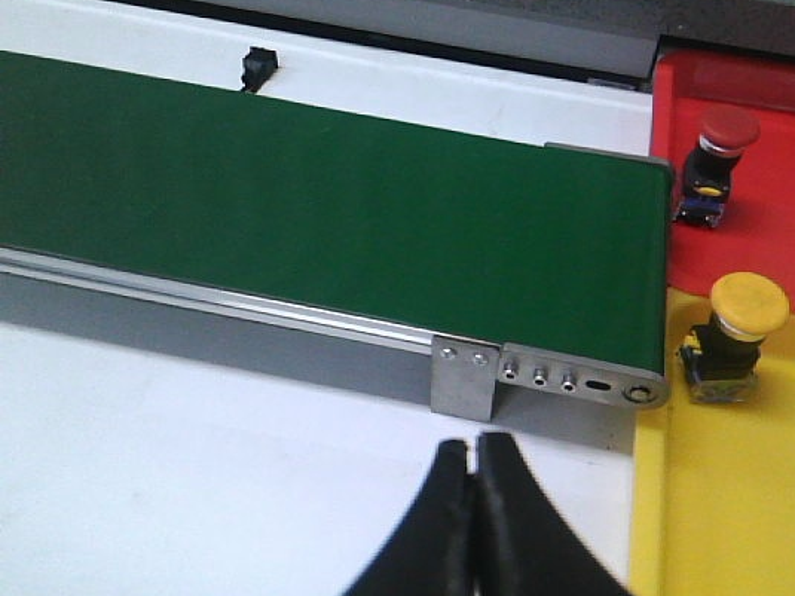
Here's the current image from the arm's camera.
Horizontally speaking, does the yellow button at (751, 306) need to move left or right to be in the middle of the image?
left
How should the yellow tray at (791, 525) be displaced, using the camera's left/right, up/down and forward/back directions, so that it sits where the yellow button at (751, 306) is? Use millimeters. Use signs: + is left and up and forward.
+22, +109, -8
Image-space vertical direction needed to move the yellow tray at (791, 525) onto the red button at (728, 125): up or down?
up
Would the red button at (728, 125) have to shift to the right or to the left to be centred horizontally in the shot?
left
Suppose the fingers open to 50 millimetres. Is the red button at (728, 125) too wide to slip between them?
No.
